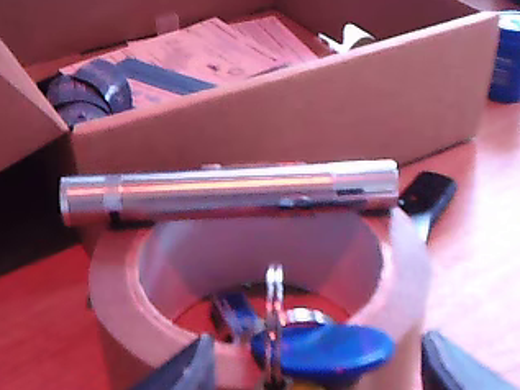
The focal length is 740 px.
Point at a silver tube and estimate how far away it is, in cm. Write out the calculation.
Location: (228, 194)
Opposite edges: (59, 200), (400, 183)
Size in pixels = √((400 - 59)² + (200 - 183)²) = 341 px
True size ≈ 10.8 cm
Distance from the camera = focal length × true size / size in pixels = 740 × 10.8 / 341 = 23.4 cm
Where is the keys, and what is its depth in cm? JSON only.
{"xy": [301, 356], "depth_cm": 18.5}
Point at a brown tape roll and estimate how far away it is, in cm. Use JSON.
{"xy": [141, 294], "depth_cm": 21.6}
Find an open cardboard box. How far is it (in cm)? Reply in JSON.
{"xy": [297, 107], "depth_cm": 30.2}
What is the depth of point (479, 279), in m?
0.295
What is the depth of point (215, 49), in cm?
45.1
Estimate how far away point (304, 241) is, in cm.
26.6
